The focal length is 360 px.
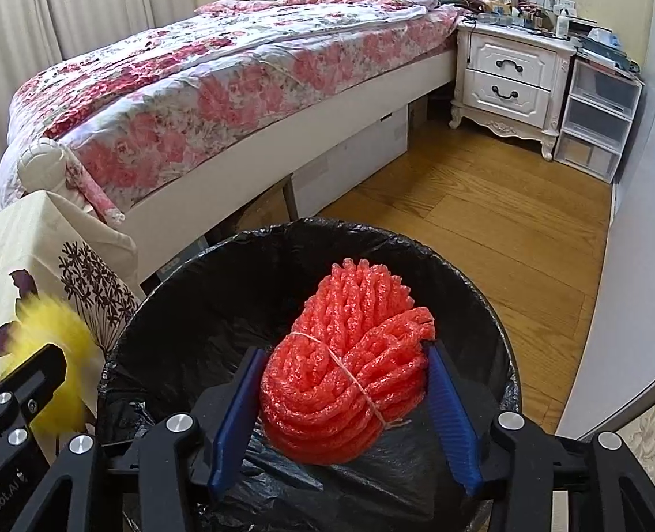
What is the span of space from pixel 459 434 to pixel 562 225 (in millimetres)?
1286

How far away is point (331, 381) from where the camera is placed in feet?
0.320

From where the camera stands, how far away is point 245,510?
0.185 metres

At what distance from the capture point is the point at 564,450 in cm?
6.2

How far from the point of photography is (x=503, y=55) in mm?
1182

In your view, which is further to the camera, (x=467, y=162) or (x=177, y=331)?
(x=467, y=162)

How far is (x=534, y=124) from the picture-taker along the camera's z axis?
4.232 ft

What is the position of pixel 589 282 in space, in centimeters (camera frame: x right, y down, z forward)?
(80.3, 5.2, 87.1)

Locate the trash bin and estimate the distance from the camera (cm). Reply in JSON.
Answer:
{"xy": [339, 225], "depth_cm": 28.1}

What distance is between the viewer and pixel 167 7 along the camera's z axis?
2196 mm

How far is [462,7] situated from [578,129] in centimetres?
79.1

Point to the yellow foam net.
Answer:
(51, 340)

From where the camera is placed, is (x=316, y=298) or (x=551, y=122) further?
(x=551, y=122)

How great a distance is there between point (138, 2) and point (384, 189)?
104.96 inches

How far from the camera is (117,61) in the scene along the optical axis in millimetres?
950

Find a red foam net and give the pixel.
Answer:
(345, 369)

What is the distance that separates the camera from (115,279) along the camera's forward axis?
0.366m

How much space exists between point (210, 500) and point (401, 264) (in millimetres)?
229

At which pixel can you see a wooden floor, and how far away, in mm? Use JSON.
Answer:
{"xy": [484, 202], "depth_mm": 1182}

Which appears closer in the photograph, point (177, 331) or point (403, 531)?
point (403, 531)

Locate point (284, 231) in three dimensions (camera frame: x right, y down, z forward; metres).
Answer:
(-0.035, -0.028, 0.288)
